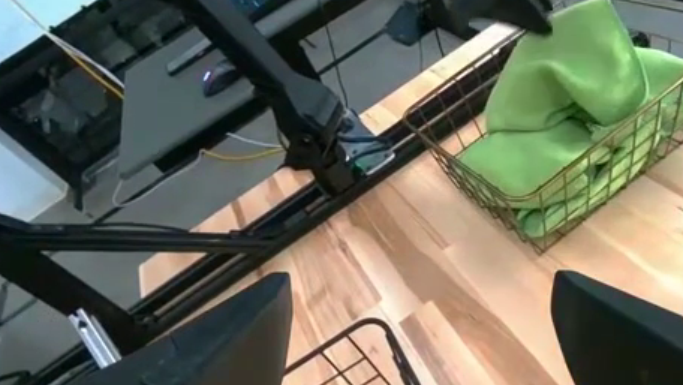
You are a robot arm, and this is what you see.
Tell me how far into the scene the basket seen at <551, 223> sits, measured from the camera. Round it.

Its depth is about 51cm.

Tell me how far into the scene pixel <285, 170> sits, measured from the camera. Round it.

Its depth is about 83cm.

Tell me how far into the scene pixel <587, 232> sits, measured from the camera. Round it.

Its depth is about 49cm.

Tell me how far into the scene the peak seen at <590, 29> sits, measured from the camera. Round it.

Its depth is about 42cm.

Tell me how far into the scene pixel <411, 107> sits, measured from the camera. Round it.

Its depth is about 76cm.

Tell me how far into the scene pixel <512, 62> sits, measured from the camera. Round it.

Its depth is about 49cm.

